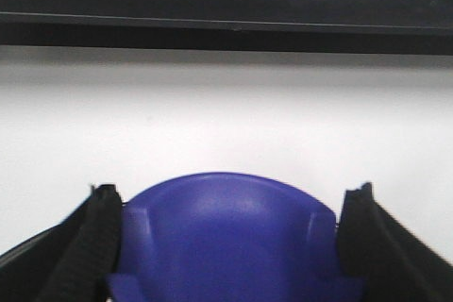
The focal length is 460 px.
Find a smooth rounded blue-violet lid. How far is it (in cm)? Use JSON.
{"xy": [228, 252], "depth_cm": 11.9}
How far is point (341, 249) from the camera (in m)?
0.112
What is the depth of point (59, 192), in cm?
41.3
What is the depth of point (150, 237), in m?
0.113
